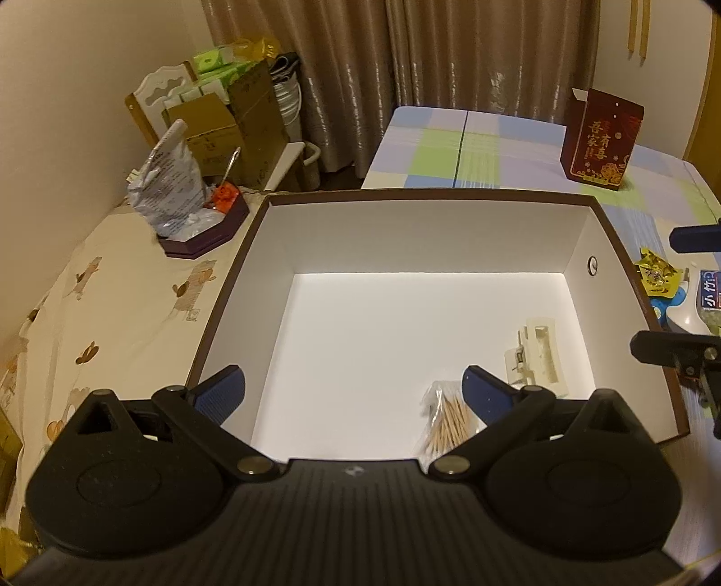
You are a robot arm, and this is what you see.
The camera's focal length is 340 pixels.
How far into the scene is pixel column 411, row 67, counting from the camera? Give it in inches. 49.8 inches
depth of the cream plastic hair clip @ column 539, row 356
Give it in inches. 10.9 inches
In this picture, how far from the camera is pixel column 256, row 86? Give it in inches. 40.3 inches
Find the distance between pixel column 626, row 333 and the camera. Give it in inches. 8.6 inches
